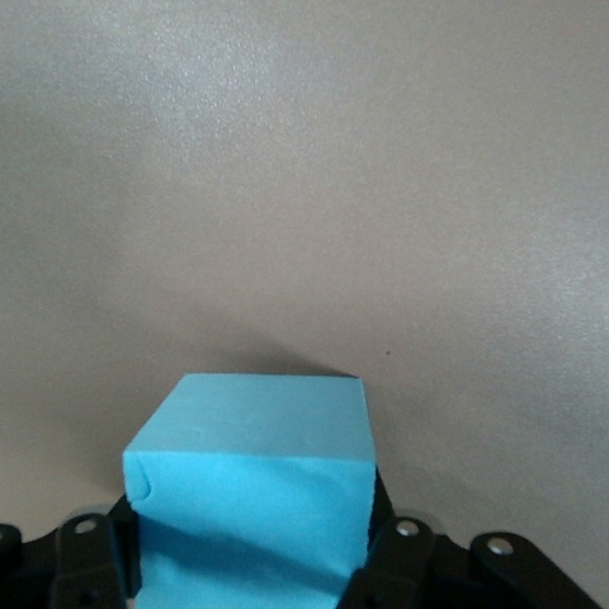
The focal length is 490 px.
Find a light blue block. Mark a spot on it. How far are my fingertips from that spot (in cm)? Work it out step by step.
Where the fingertips would meet: pixel (263, 496), depth: about 16.4 cm
Light blue block: pixel (249, 470), depth: about 11.5 cm
Ahead = object depth - fingertip depth = 11.5 - 16.4 = -4.9 cm
Right of the fingertips: about 0.0 cm
Down from the fingertips: about -2.5 cm
Total distance = sqrt(ahead^2 + right^2 + down^2) = sqrt((-4.9)^2 + 0.0^2 + (-2.5)^2) = 5.5 cm
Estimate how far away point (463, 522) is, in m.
0.178
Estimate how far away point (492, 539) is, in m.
0.108
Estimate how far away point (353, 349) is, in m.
0.170
